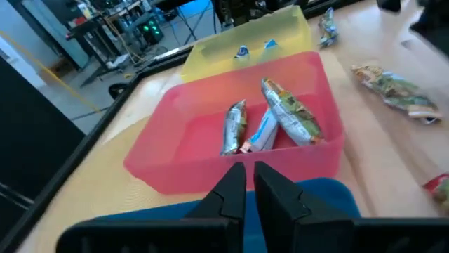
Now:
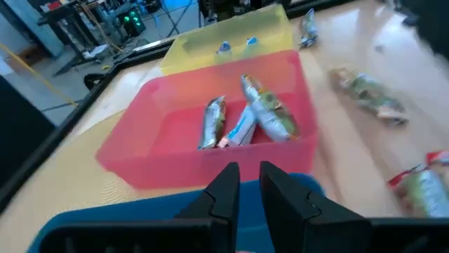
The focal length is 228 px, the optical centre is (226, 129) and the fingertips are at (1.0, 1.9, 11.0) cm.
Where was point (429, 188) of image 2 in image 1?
out of view
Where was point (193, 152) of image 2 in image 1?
[216, 157]
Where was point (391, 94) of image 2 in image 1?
[421, 92]
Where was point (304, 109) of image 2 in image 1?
[328, 111]
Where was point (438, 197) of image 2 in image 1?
out of view
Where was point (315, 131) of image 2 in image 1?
[340, 134]
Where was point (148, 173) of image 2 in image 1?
[173, 179]
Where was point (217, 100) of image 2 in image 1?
[237, 104]
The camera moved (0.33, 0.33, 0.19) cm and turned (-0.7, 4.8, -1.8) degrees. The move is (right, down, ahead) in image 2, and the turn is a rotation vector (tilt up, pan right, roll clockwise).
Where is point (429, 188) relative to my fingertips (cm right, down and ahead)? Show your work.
In image 1: out of view, so can't triangulate
Depth ≈ 18.1 cm
Right of the camera ≈ 16.4 cm
Down from the camera ≈ 4.8 cm
Offset = (right, down, depth) − fingertips = (16.4, 4.8, 18.1) − (1.0, 1.9, 11.0) = (15.4, 2.9, 7.1) cm
If I closed now, would that point be between the fingertips? no
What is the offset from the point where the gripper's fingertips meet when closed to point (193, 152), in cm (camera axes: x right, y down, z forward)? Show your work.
In image 1: (216, 157)
Lens distortion: small
With the camera's turn undone = (216, 157) rotated by (0.7, -4.8, 1.8) degrees = (196, 154)
Disparity in x = 196 − 193 = 3 px, too small to triangulate
Depth ≈ 23.0 cm
Right of the camera = (x − centre x) × depth / focal length = (193 − 226) × 23.0 / 228 = -3.3 cm
Down from the camera = (y − centre y) × depth / focal length = (152 − 129) × 23.0 / 228 = 2.3 cm
Offset = (right, down, depth) − fingertips = (-3.3, 2.3, 23.0) − (1.0, 1.9, 11.0) = (-4.3, 0.4, 12.0) cm
If I closed now, would that point be between the fingertips? no
